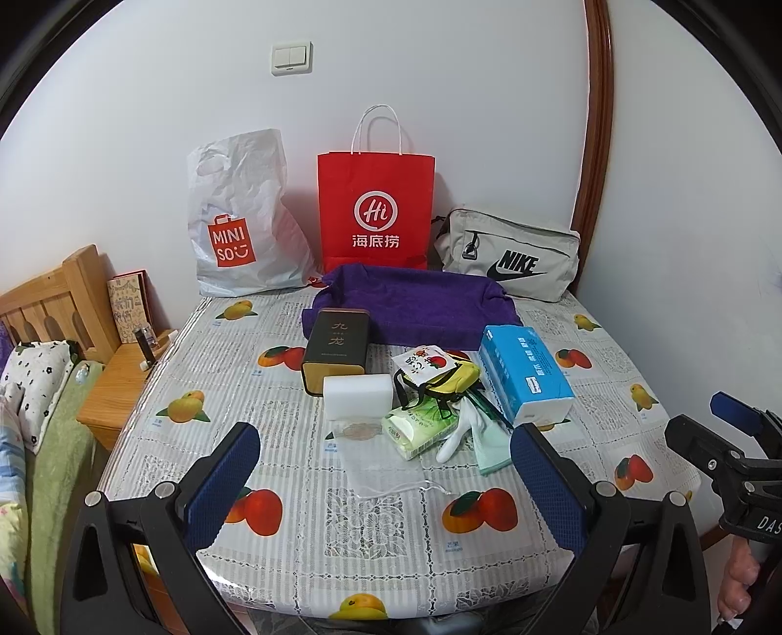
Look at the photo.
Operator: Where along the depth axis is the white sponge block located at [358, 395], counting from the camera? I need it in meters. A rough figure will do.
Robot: Along the camera's viewing axis, the white sponge block located at [358, 395] is 0.34 m out.
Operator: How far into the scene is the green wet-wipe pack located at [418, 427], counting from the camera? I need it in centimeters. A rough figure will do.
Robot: The depth of the green wet-wipe pack located at [418, 427] is 32 cm.
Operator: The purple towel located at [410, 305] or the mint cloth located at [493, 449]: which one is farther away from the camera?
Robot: For the purple towel located at [410, 305] versus the mint cloth located at [493, 449], the deeper object is the purple towel.
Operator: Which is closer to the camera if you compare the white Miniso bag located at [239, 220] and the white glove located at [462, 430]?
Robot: Comparing the white Miniso bag located at [239, 220] and the white glove located at [462, 430], the smaller distance from the camera belongs to the white glove.
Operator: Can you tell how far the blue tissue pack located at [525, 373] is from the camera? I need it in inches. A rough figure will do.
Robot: The blue tissue pack located at [525, 373] is at a depth of 14 in.
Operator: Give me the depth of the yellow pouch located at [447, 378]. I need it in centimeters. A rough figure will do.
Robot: The distance between the lens and the yellow pouch located at [447, 378] is 35 cm.
